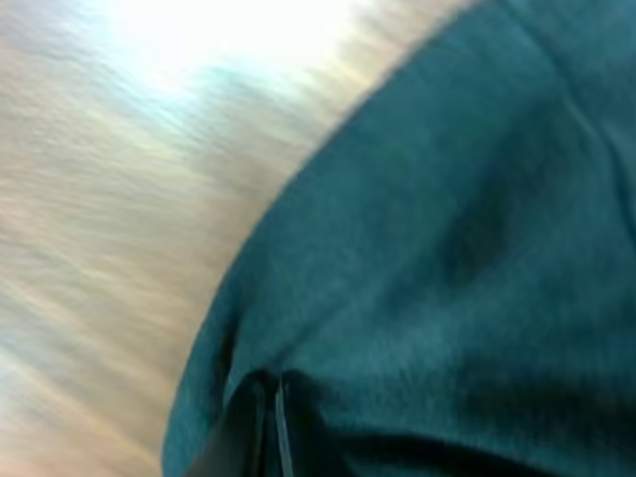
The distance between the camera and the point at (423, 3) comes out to 3.1 inches.
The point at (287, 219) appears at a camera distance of 3.5 inches.
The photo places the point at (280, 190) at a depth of 3.5 inches.
